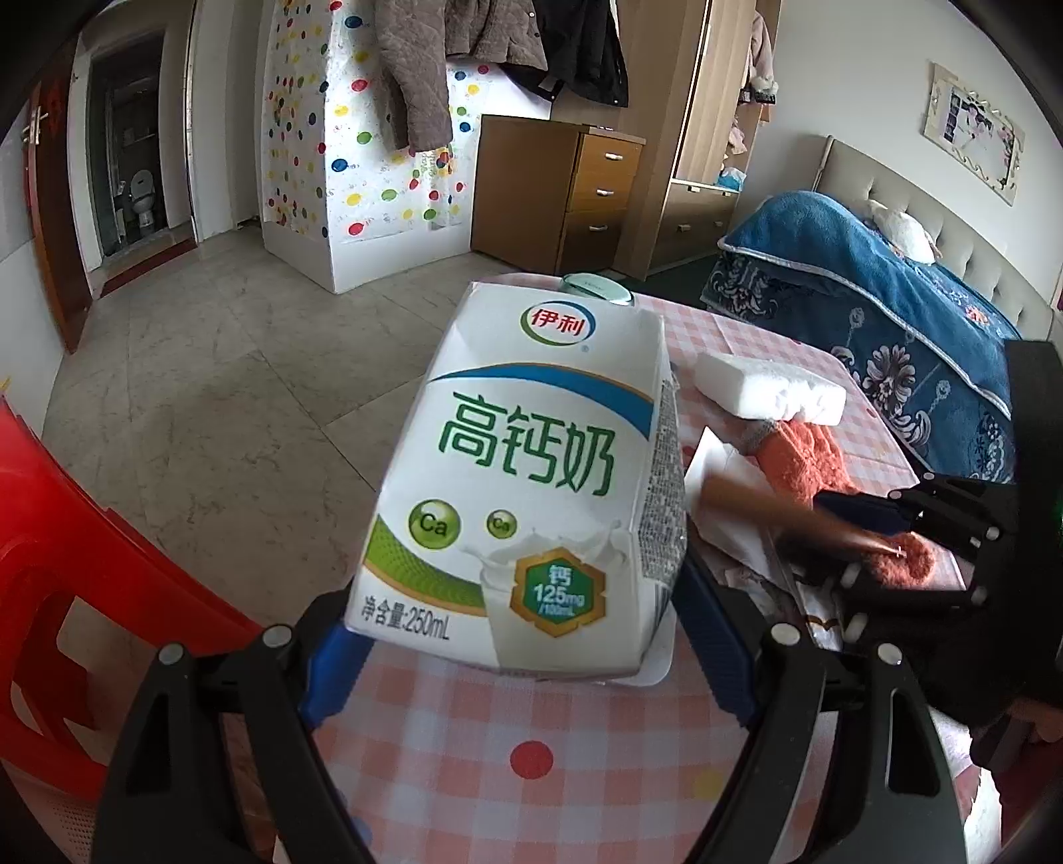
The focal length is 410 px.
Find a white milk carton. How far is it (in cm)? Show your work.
Location: (525, 479)
Edges: (390, 461), (683, 505)
Span in the image = √((683 − 390)² + (505 − 461)²) = 296 px
True span ≈ 7.3 cm
Distance from the camera = focal length × true span / span in the image = 410 × 7.3 / 296 = 10.1 cm
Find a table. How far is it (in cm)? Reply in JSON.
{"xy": [532, 725], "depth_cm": 12.2}
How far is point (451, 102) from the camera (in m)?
1.00
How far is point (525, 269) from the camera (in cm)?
140.3
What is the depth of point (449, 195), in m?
1.26
